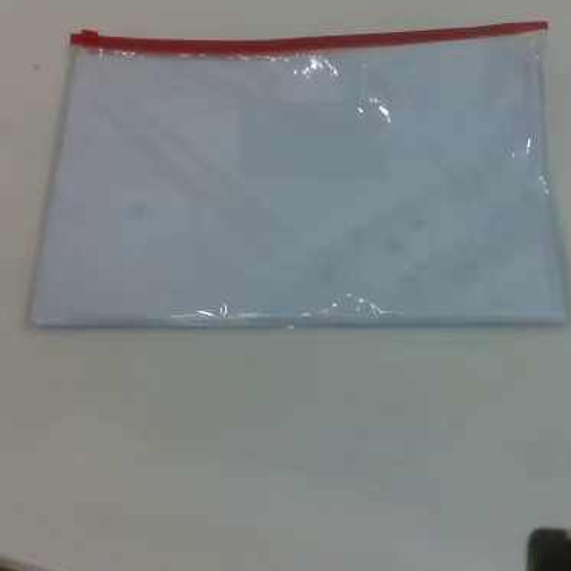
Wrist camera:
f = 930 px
Compute the depth of the bag seen at [303, 184] in camera coordinates. In cm, please.

59.9 cm or so.

For my lab report, what is the width of the bag seen at [303, 184]? In cm, please.

roughly 32.0 cm

Work out how far the zipper seen at [309, 43] is from the camera's viewpoint. In cm, please.

Looks like 66.4 cm.

